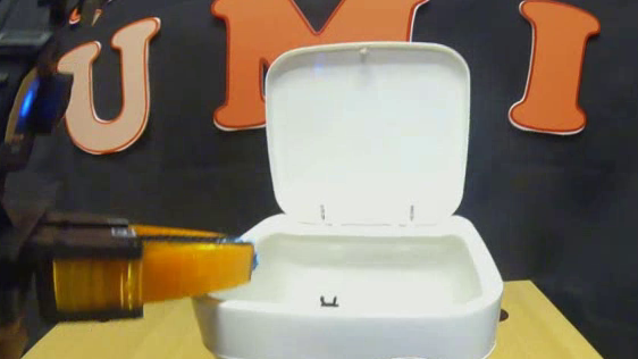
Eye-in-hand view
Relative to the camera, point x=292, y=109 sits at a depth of 13.5 in.
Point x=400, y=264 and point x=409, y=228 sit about 1.8 in from each other.
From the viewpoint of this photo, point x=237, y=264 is 7.5 in away.
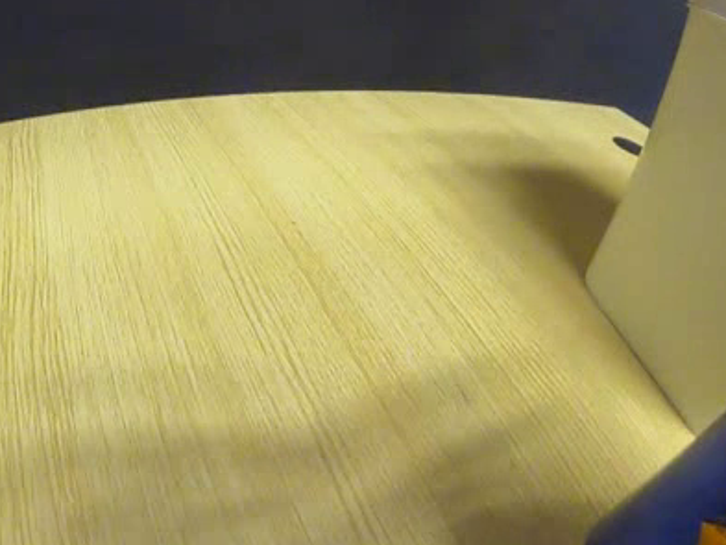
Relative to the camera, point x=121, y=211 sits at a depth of 15.0 in.
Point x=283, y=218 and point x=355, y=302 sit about 3.9 in from each other.
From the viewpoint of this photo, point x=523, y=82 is 26.7 in away.
